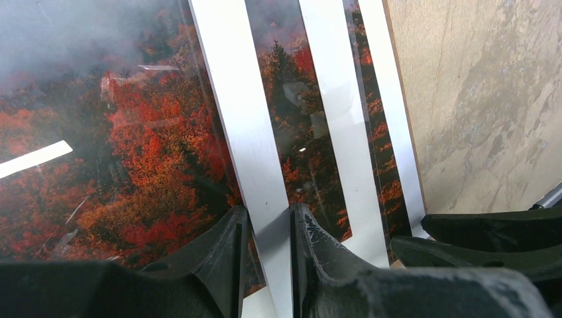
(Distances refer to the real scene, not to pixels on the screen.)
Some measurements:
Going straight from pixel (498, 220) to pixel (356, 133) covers 10 centimeters.
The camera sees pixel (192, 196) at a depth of 14 centimeters.
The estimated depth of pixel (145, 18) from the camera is 12 centimeters.
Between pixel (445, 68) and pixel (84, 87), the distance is 21 centimeters.
